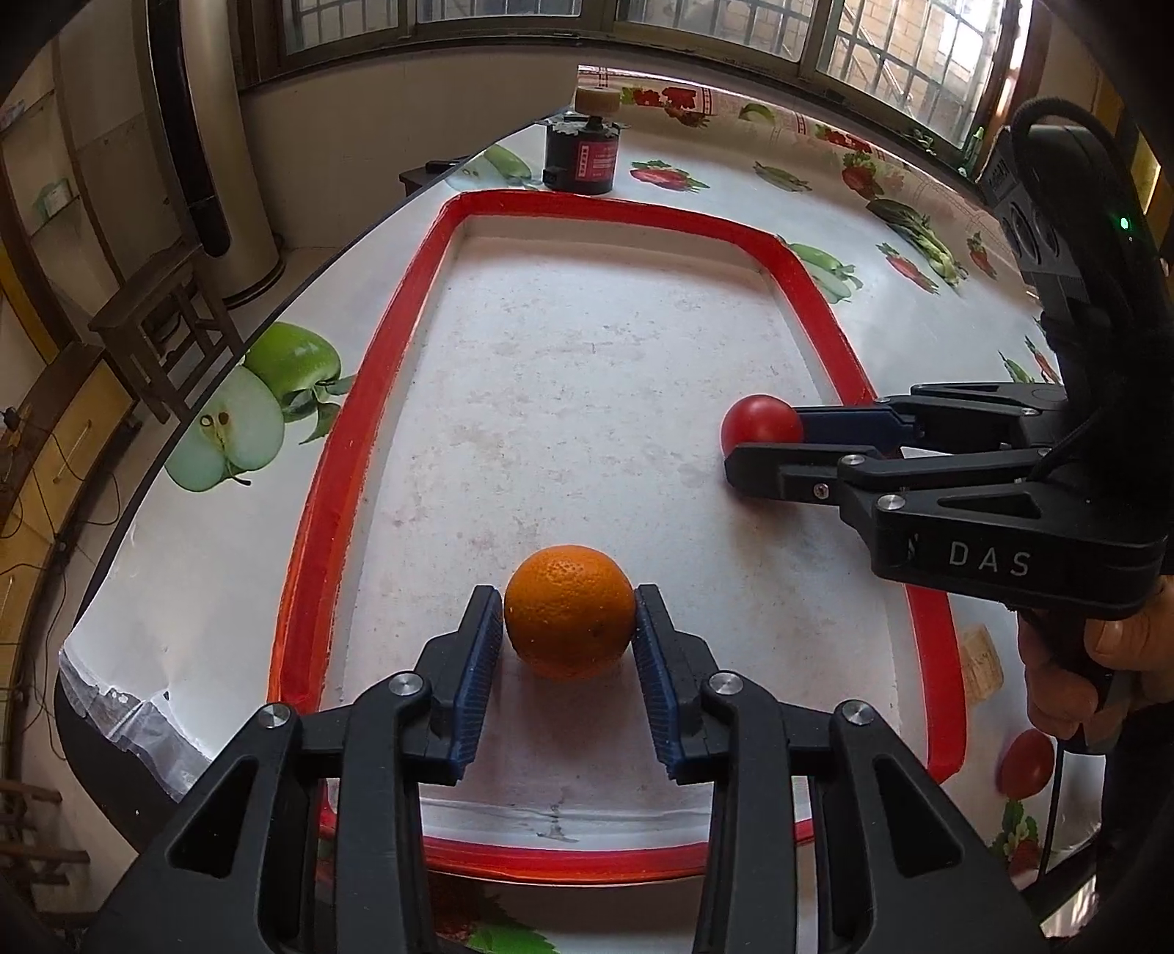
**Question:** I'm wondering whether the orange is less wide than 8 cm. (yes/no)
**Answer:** yes

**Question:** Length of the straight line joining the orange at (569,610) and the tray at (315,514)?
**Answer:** 7.5 cm

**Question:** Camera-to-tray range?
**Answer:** 11.3 cm

